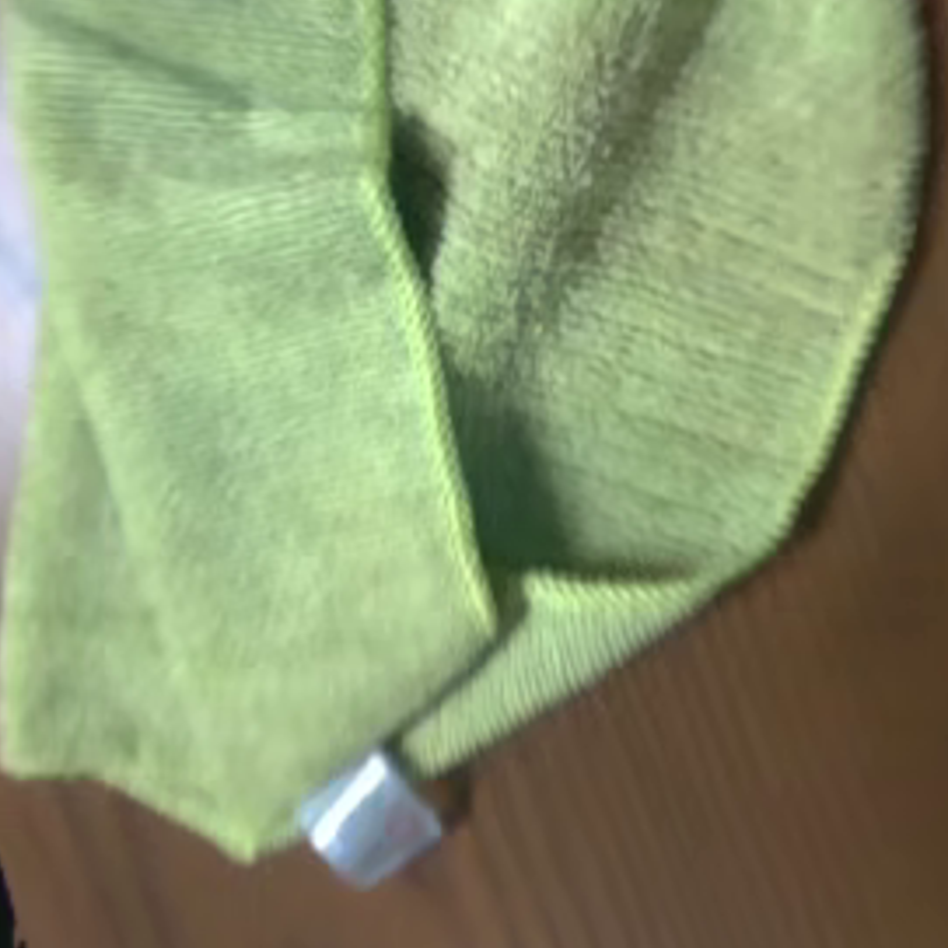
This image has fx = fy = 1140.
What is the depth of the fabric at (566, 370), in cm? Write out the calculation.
Actual size ~ 16.6 cm
Edges: (40, 370), (858, 370)
Apparent size = 858 - 40 = 818 px
Distance = focal length * actual size / apparent size = 1140 * 16.6 / 818 = 23.1 cm
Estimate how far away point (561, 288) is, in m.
0.221
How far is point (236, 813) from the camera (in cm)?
26.9
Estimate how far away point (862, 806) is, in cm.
24.6
